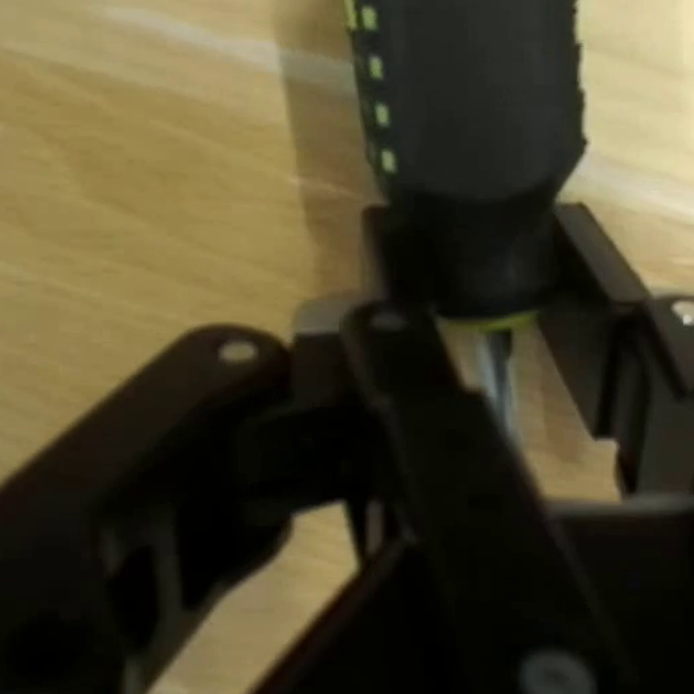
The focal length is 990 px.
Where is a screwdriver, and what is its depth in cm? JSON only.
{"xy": [461, 6], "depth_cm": 13.8}
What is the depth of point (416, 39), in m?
0.139
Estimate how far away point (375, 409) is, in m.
0.101
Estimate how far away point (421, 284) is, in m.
0.140
